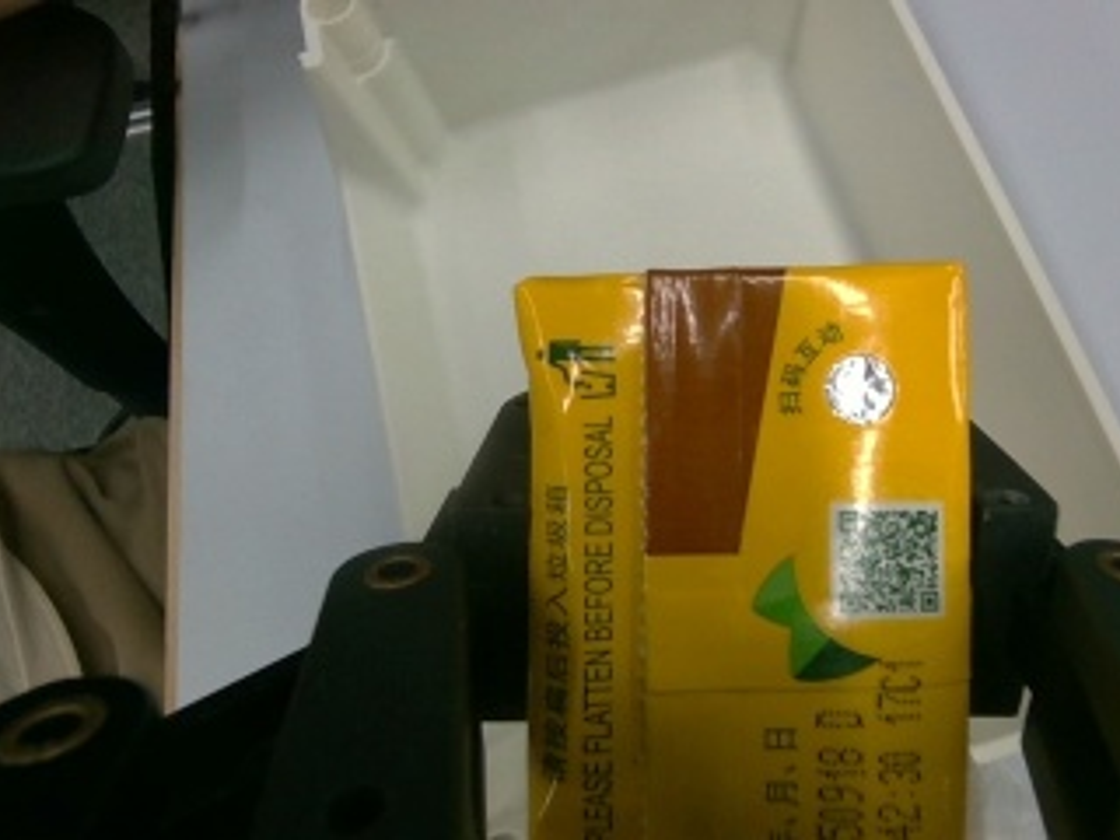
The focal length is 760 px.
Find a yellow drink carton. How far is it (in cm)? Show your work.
Pixel: (747, 526)
Edge pixels: (529, 561), (967, 550)
Span in pixels = √((967 − 529)² + (561 − 550)²) = 438 px
True span ≈ 4.4 cm
Distance = focal length × true span ÷ span in pixels = 760 × 4.4 ÷ 438 = 7.6 cm
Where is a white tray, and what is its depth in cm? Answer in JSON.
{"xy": [421, 330], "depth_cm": 29.8}
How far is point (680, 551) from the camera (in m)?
0.08
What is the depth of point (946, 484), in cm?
7.6
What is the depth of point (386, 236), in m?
0.30
